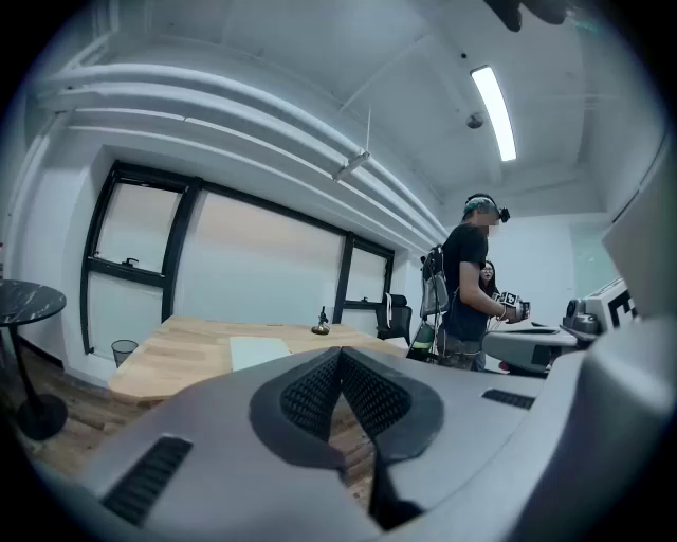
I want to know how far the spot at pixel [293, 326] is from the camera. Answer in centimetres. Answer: 112.7 centimetres.
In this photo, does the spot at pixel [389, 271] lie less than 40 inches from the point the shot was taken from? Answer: No.
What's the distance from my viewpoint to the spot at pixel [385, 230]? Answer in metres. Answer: 1.844 metres.
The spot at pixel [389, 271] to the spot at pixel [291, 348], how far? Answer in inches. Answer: 72.9 inches.
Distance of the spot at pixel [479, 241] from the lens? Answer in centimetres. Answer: 59.5 centimetres.
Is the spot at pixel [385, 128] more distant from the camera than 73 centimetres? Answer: Yes.
